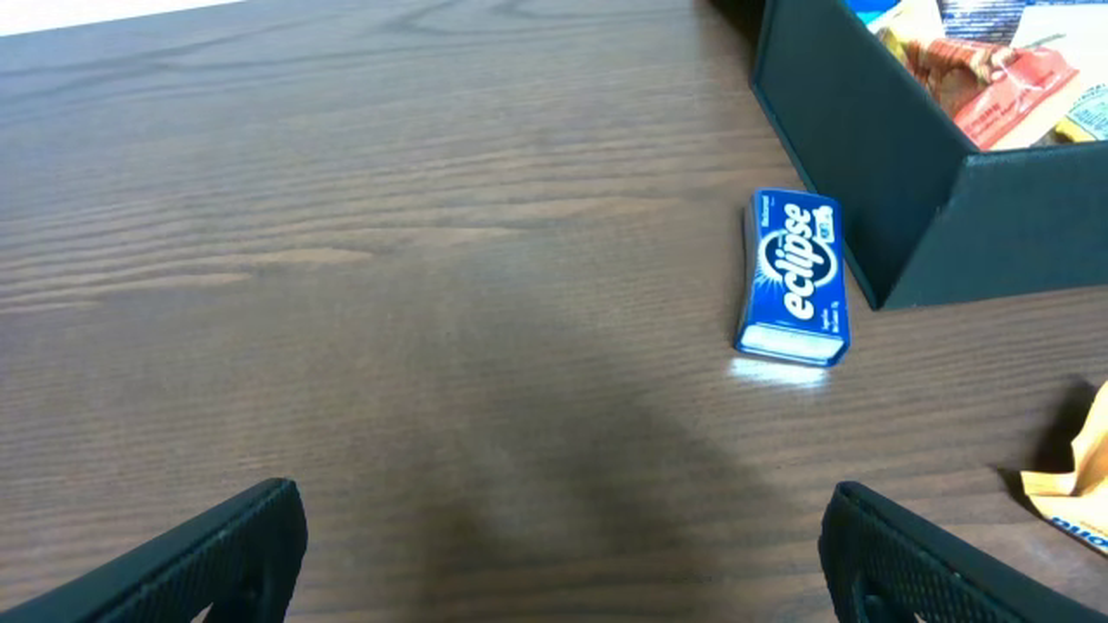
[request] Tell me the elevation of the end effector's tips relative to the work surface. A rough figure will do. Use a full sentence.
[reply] To bring its tips level with the work surface, the hand must descend 4 inches.
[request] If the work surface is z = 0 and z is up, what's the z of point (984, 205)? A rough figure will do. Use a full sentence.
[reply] Relative to the work surface, the height of point (984, 205) is 2 inches.
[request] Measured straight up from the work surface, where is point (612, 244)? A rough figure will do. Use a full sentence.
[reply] Point (612, 244) is 0 inches above the work surface.
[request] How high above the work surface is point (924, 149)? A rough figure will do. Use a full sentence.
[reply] Point (924, 149) is 3 inches above the work surface.
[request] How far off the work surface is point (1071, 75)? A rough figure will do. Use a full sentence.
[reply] Measured up from the work surface, point (1071, 75) is at 3 inches.
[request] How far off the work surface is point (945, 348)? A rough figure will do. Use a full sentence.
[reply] Measured up from the work surface, point (945, 348) is at 0 inches.
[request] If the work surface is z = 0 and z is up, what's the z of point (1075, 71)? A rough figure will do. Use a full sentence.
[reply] Measured up from the work surface, point (1075, 71) is at 3 inches.
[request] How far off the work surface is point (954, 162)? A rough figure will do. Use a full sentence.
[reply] Point (954, 162) is 3 inches above the work surface.
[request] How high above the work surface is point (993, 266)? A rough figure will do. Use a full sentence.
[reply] Relative to the work surface, the height of point (993, 266) is 1 inch.
